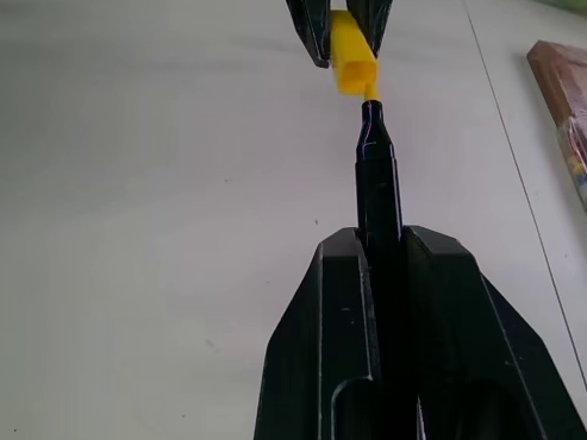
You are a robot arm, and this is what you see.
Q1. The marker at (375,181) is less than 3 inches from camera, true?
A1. No

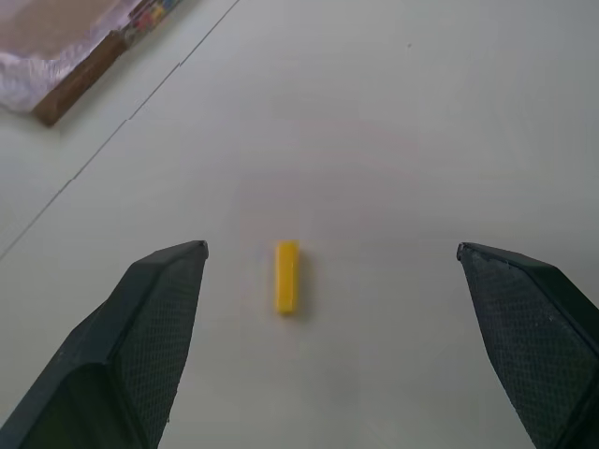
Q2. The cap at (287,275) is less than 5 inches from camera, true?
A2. No

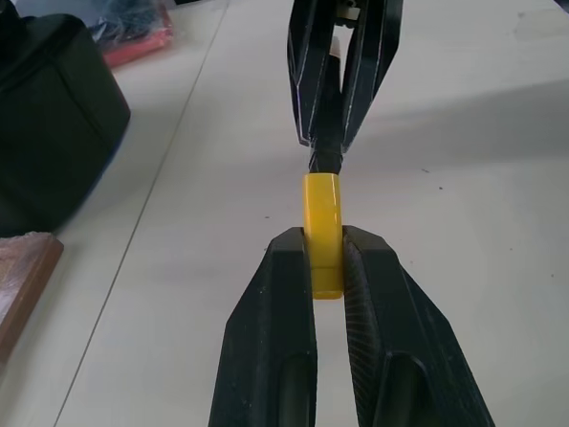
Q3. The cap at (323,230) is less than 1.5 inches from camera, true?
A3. No

